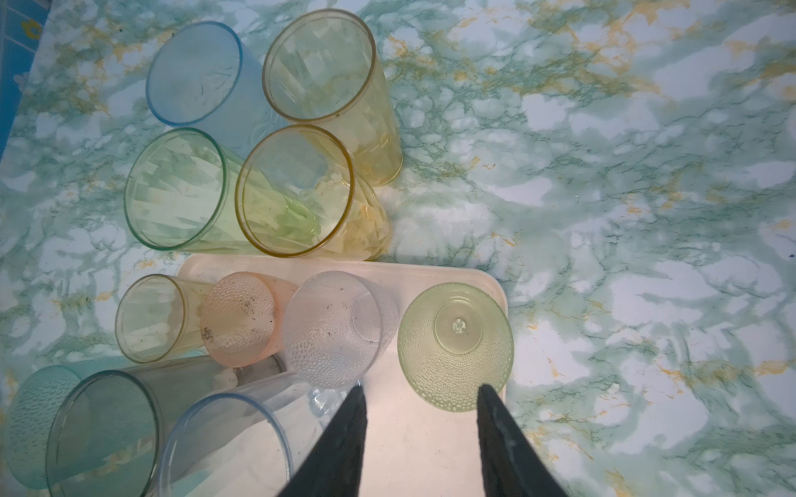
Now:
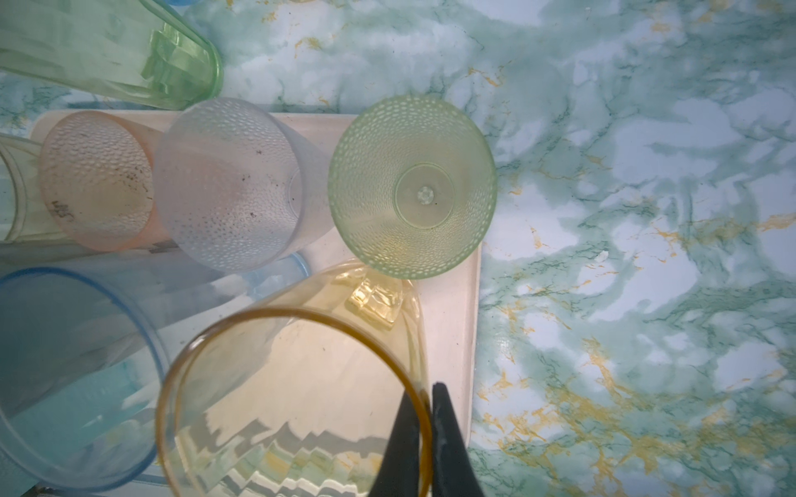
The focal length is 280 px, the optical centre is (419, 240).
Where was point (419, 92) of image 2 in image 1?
[454, 247]
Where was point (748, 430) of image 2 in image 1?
out of view
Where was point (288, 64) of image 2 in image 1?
hidden
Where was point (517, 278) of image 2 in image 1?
[538, 403]
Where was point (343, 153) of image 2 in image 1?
[409, 314]
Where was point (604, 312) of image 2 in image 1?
[623, 444]
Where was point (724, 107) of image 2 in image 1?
[697, 268]
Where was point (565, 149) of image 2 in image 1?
[570, 294]
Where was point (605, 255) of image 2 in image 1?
[616, 387]
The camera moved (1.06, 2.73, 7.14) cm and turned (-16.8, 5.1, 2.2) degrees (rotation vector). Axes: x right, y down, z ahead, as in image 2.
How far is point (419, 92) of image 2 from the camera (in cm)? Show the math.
Match in image 1: (454, 247)
Lens distortion: small, but non-square pixels can throw off triangulation
Depth ≈ 21.7 cm
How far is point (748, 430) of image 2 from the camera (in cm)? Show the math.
Match in image 1: out of view, so can't triangulate
Depth ≈ 22.6 cm
